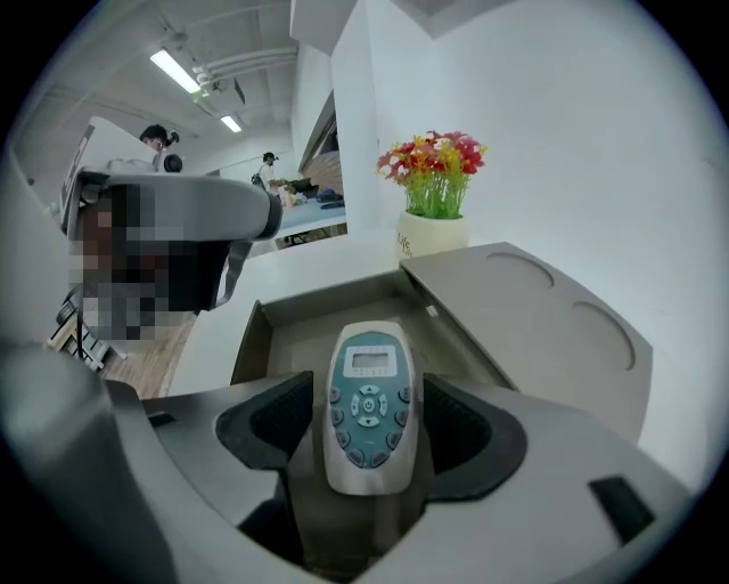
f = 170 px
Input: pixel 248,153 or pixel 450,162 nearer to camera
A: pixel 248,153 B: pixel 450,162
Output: B
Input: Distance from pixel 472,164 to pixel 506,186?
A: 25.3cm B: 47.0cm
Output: A
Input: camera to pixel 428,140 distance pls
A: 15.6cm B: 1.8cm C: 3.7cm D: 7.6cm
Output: A
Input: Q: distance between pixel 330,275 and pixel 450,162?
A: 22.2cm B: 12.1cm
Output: A
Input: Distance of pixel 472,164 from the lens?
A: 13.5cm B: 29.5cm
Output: A
